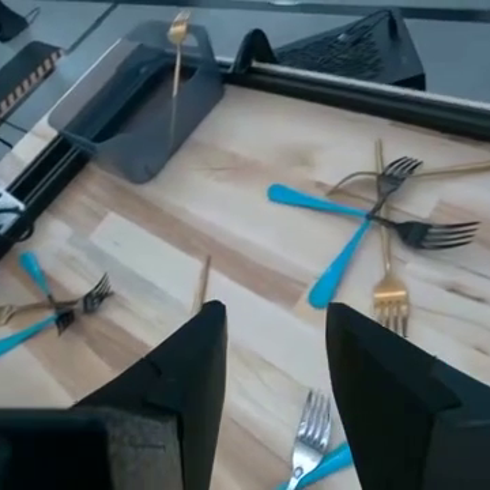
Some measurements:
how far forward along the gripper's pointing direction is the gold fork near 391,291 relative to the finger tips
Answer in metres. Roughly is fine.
roughly 0.22 m
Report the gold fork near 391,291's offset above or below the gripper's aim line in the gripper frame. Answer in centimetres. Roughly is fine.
down 10 cm
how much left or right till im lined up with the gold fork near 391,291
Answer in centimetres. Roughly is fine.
right 11 cm
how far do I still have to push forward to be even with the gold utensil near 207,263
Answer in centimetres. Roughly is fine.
roughly 31 cm
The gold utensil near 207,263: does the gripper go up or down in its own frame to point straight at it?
down
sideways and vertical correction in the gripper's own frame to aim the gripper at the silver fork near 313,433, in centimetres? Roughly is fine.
right 4 cm, then down 18 cm
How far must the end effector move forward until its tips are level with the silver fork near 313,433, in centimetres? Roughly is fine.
roughly 16 cm
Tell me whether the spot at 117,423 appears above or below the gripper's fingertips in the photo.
below
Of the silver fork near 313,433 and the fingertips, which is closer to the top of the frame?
the fingertips
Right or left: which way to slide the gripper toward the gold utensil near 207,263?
left
